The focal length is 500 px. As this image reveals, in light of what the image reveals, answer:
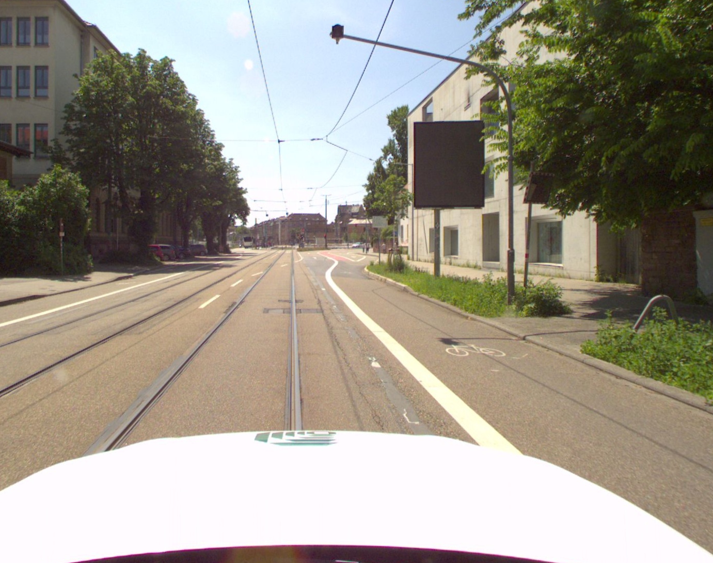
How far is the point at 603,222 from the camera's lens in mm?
15712

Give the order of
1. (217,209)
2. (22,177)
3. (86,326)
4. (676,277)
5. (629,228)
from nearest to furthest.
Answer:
(86,326) < (676,277) < (629,228) < (22,177) < (217,209)

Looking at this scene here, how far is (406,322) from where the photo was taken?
1036 cm

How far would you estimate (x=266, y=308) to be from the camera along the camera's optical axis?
11.9 meters

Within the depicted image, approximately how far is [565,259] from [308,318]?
13.8 m

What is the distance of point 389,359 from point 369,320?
11.9 ft

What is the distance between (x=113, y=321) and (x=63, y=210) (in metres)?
17.5

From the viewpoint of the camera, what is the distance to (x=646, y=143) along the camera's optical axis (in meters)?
10.3

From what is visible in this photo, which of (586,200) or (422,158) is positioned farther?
(422,158)

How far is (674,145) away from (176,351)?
29.0ft

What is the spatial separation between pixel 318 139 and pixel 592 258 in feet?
35.7

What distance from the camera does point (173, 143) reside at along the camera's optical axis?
32464 mm

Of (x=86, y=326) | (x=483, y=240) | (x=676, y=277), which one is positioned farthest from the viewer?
(x=483, y=240)

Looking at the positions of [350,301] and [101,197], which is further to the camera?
[101,197]

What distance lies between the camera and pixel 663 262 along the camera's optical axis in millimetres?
13284

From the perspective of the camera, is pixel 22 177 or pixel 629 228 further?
pixel 22 177

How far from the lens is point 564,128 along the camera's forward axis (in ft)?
36.6

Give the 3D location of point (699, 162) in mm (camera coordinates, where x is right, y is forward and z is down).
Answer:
(6123, 9953, -2194)

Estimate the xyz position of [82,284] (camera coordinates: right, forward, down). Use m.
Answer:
(-11.67, 19.87, 0.16)

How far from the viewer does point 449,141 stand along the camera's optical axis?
18.1 m

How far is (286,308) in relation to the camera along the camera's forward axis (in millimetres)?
12011

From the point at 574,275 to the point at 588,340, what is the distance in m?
13.5

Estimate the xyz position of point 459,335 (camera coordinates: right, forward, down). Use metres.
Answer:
(1.70, 9.11, 0.90)
